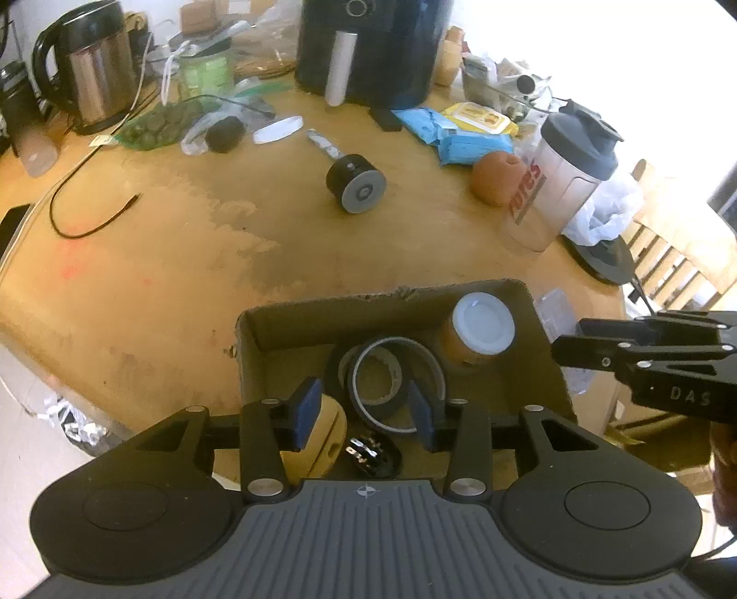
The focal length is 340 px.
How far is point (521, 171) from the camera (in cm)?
39.4
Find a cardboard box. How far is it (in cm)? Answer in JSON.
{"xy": [285, 342], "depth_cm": 27.4}
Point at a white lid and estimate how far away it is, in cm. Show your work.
Pixel: (482, 319)
Opposite edges: (465, 295), (502, 351)
Span in the image = sqrt((502 - 465)^2 + (351 - 295)^2) = 67 px
Actual span ≈ 5.4 cm
Distance from the camera = focal length * actual span / span in the image = 340 * 5.4 / 67 = 27.4 cm
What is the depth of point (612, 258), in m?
0.417
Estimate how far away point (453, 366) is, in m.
0.289
